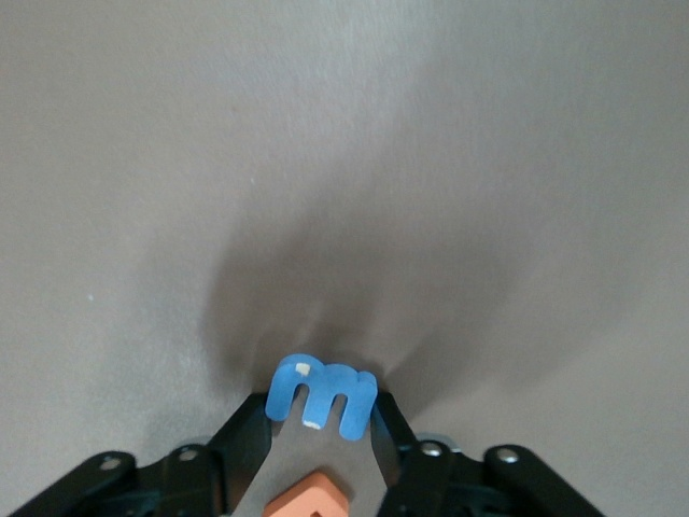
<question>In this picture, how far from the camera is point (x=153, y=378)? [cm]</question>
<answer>It's about 15.2cm away.</answer>
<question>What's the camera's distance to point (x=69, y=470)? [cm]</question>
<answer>That's 16.1cm.</answer>
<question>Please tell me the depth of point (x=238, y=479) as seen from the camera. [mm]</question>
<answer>Close to 120mm.</answer>
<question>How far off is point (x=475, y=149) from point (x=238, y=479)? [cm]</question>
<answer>They're about 12.4cm apart.</answer>
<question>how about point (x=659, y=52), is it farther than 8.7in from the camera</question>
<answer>No</answer>
